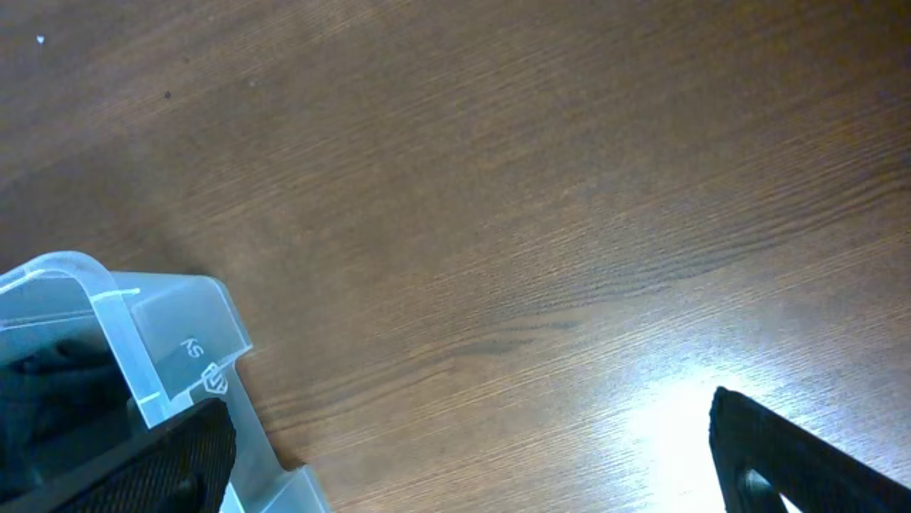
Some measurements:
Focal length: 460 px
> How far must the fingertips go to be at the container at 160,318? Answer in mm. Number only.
234
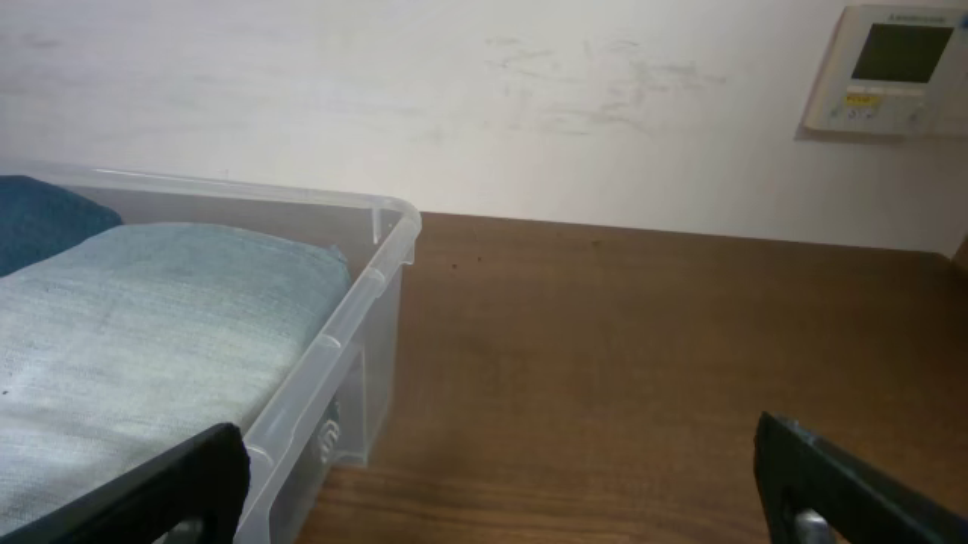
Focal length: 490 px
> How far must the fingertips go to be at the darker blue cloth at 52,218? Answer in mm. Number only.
317
